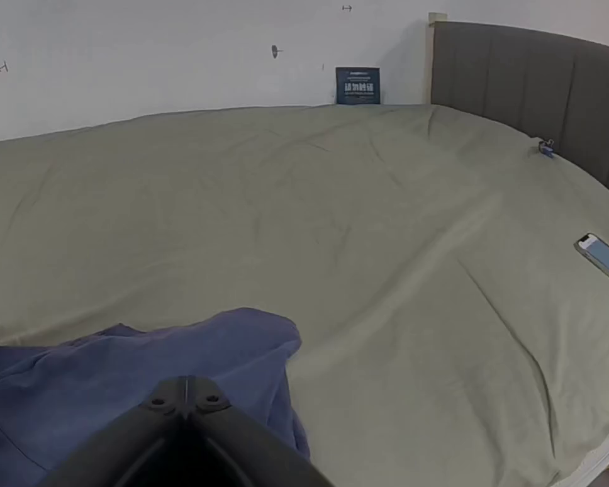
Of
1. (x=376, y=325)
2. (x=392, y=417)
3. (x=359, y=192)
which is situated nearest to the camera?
(x=392, y=417)

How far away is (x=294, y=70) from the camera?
1161 millimetres

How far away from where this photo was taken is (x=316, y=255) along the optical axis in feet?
1.356

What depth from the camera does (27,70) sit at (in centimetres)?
86.5

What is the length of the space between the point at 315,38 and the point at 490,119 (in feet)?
2.066

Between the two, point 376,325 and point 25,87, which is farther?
point 25,87

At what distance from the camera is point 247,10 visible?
1.009 meters

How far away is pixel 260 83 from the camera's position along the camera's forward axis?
115.1 cm

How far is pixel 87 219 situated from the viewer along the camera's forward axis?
44.0 cm

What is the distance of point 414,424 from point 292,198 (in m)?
0.359

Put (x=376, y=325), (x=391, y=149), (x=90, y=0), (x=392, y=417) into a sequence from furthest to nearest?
(x=90, y=0), (x=391, y=149), (x=376, y=325), (x=392, y=417)

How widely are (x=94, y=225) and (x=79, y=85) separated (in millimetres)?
871

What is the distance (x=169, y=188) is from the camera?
1.768 ft

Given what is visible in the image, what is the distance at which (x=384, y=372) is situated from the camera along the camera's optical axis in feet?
0.940

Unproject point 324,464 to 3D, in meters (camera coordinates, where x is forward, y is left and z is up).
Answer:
(0.218, -0.023, -0.148)

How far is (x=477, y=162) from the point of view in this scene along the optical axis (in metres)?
0.676

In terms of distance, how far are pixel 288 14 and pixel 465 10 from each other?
755mm

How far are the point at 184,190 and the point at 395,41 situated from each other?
1.086m

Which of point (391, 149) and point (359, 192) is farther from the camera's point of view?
point (391, 149)

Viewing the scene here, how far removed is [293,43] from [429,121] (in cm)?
53.5

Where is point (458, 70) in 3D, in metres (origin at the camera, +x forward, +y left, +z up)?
(1.042, -0.538, 0.536)

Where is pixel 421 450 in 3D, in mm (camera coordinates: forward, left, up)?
(230, -94, -145)

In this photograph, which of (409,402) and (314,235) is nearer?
(409,402)
